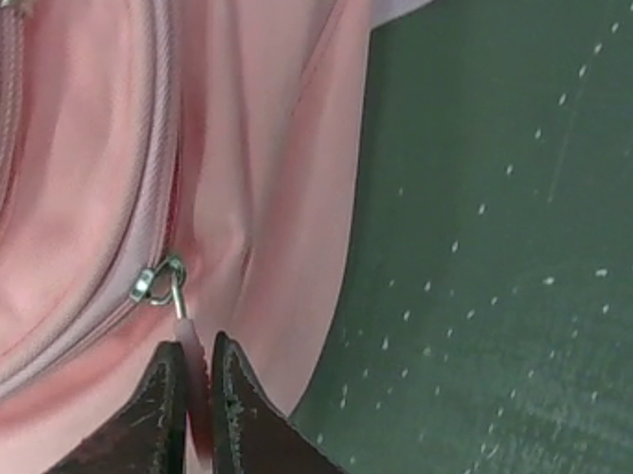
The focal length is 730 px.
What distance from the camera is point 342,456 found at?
0.810 feet

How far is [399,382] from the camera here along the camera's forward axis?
0.247 meters

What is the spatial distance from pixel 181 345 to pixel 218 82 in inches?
2.15

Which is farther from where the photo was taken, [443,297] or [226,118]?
[443,297]

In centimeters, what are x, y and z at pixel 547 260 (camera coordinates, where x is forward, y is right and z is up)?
(24.7, 7.4, -0.8)

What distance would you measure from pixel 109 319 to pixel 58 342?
11mm

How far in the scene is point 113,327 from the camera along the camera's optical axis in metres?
0.148

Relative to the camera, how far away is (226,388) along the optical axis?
11.5 cm

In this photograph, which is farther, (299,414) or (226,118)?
(299,414)

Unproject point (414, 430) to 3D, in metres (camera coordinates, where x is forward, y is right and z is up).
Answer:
(0.246, 0.032, -0.064)

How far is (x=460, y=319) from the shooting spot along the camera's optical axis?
24.8 cm

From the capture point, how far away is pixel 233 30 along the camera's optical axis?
153 mm

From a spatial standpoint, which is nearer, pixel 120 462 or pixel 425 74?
pixel 120 462

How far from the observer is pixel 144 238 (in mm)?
136

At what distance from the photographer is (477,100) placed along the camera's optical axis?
9.91 inches

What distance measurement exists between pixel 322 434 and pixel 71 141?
150mm

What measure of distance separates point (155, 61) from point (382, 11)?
0.460ft

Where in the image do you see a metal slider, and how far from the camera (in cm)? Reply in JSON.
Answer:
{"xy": [159, 277], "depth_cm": 14.1}
